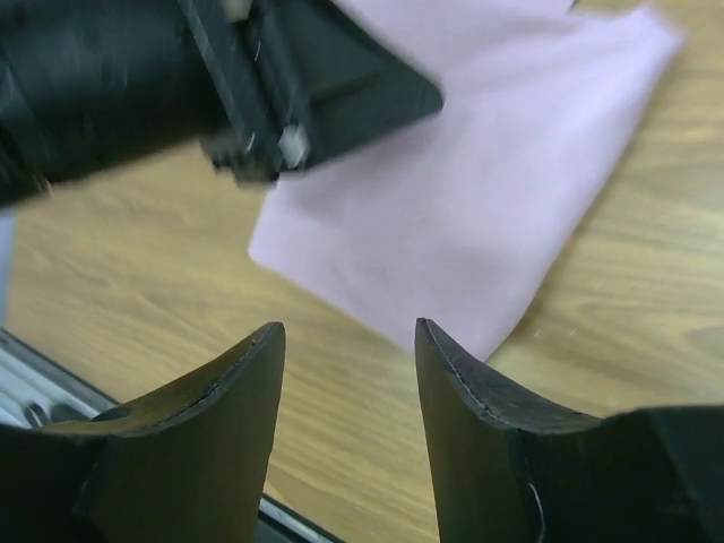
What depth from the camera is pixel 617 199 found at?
210mm

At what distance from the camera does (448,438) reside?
0.303 feet

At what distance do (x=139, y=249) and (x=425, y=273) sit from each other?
26.4 centimetres

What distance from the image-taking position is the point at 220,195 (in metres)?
0.34

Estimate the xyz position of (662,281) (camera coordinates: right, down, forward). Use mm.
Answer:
(136, 3, 202)

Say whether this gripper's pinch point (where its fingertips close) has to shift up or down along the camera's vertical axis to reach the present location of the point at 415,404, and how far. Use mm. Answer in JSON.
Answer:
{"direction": "down", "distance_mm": 57}

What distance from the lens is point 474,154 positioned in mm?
242

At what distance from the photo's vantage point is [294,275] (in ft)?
0.94

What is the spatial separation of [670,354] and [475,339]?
0.292ft

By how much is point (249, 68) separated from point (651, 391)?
0.706 feet

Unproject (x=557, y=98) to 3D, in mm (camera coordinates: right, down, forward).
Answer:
(95, -86, 218)

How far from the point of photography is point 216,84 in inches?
5.11

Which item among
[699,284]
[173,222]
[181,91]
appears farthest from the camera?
[173,222]

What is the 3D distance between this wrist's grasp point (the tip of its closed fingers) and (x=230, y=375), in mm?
58

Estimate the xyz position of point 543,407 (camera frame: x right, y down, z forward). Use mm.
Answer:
(31, 23, 78)

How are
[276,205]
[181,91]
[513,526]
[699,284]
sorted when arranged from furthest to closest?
[276,205], [699,284], [181,91], [513,526]

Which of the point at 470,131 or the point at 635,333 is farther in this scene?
the point at 470,131

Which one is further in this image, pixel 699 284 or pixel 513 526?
pixel 699 284

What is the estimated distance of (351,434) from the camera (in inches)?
11.16

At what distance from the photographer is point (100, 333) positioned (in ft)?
1.37

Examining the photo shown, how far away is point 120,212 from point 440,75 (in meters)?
0.31

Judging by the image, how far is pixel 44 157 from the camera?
0.12 metres

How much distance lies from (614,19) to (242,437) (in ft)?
0.77

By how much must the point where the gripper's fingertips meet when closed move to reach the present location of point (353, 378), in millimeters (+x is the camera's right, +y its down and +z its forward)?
(-2, 46, 133)

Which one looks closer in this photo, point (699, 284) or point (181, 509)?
point (181, 509)

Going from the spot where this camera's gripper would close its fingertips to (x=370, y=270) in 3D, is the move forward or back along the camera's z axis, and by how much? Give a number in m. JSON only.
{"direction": "forward", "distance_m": 0.123}

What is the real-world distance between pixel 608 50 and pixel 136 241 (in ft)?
1.21
